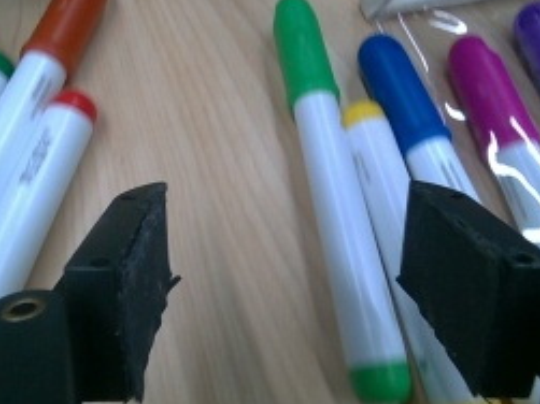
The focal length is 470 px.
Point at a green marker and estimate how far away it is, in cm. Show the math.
Pixel: (368, 327)
Opposite edges: (316, 206), (362, 194)
Size in pixels = √((362 − 316)² + (206 − 194)²) = 48 px
Physical size ≈ 1.3 cm
Depth = focal length × physical size / size in pixels = 470 × 1.3 / 48 = 12.7 cm
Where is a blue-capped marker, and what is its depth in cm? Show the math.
Pixel: (394, 84)
Opposite edges: (394, 132), (435, 111)
Size in pixels = √((435 − 394)² + (132 − 111)²) = 46 px
Physical size ≈ 1.4 cm
Depth = focal length × physical size / size in pixels = 470 × 1.4 / 46 = 14.3 cm
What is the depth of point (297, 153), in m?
0.153
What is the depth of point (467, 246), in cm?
7.4
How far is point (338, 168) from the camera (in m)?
0.135
